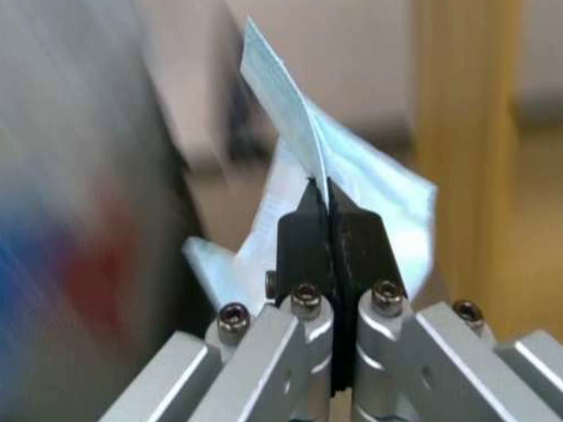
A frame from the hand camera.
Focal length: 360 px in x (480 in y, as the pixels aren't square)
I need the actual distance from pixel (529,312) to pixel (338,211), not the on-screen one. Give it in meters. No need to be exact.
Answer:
Roughly 0.40 meters.
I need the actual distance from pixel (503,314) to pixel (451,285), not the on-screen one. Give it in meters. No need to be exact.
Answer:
Roughly 0.14 meters.
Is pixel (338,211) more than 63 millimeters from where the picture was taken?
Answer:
Yes.
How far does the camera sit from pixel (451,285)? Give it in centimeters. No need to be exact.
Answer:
Roughly 55 centimeters.
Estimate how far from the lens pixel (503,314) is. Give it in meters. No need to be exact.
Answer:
Roughly 0.41 meters.
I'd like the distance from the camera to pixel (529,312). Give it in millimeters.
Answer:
Roughly 406 millimeters.
